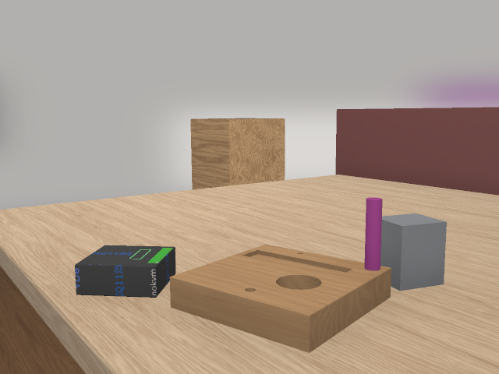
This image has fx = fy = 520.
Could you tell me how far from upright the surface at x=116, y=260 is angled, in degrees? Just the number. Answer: 90
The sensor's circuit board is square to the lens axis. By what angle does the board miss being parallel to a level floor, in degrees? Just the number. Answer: 82
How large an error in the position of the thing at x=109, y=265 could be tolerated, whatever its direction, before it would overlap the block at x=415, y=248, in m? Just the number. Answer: 0.204
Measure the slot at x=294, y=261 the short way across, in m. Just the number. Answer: 0.025
